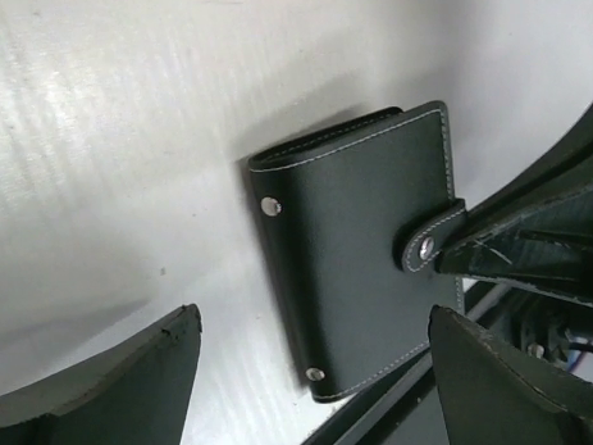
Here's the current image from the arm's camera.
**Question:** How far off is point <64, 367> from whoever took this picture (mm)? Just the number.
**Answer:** 136

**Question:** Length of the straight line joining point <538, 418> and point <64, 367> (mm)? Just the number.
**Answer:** 119

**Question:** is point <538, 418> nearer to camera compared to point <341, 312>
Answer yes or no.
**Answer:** Yes.

